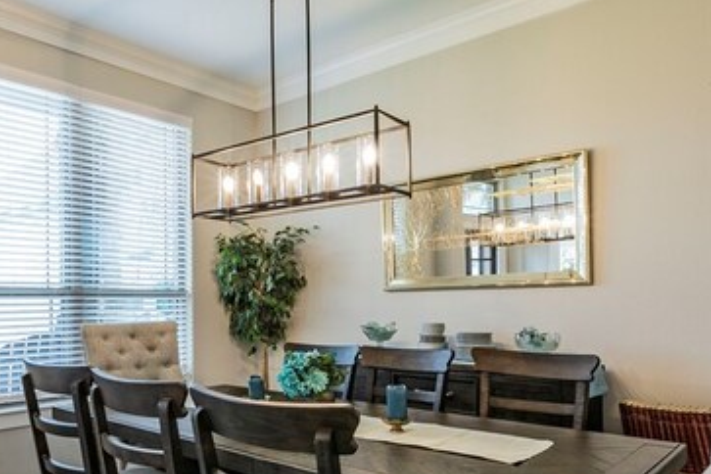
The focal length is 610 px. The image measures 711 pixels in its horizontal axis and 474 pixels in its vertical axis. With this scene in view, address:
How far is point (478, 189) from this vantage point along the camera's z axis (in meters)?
3.65

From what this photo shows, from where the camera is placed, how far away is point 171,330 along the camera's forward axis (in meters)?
3.36

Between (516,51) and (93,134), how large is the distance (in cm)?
261

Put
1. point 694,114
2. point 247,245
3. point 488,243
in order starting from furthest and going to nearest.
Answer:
point 247,245, point 488,243, point 694,114

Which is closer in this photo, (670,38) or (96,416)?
(96,416)

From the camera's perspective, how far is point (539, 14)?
3.52m

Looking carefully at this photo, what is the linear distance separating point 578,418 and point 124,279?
2892 millimetres

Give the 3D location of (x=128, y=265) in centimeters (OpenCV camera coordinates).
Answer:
(-152, 19, 392)

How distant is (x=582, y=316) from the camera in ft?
10.6

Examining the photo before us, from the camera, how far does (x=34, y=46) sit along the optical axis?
3520mm

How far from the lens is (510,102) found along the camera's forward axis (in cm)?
359

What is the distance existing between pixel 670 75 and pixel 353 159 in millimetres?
1789

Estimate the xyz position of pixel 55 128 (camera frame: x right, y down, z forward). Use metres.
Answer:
(-1.82, -0.65, 3.60)

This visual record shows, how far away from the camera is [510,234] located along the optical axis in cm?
349

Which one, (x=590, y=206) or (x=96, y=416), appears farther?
(x=590, y=206)

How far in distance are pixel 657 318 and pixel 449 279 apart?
1108 millimetres

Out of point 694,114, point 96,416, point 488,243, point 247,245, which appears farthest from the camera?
point 247,245

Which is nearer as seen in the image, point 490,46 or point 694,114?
point 694,114

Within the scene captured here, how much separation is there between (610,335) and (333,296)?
5.94 feet

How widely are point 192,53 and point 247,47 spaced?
1.26 feet

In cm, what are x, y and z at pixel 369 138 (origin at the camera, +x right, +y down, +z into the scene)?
(5, -38, 241)

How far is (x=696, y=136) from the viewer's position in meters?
3.00

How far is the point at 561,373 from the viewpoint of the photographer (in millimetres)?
2283
